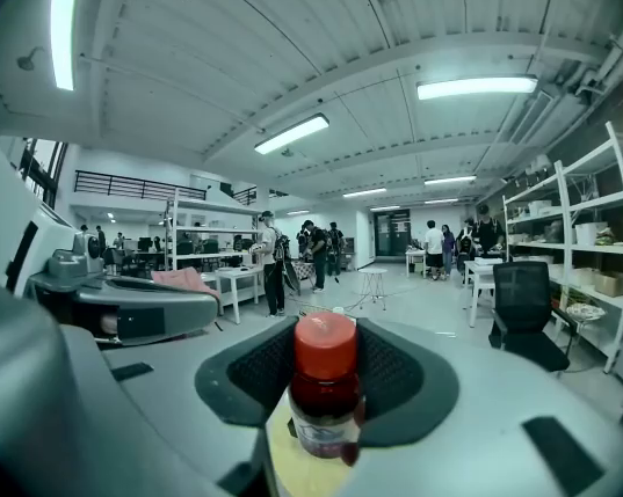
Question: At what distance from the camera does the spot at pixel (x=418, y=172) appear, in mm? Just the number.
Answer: 3618

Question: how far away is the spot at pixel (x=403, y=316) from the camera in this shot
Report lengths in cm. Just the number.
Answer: 235.6

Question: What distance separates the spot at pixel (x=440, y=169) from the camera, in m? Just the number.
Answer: 3.340

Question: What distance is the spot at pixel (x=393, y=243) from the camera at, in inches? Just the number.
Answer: 223.8

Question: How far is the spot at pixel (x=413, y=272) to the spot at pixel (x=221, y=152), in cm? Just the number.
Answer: 588.0

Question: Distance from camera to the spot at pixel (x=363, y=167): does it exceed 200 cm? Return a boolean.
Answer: true

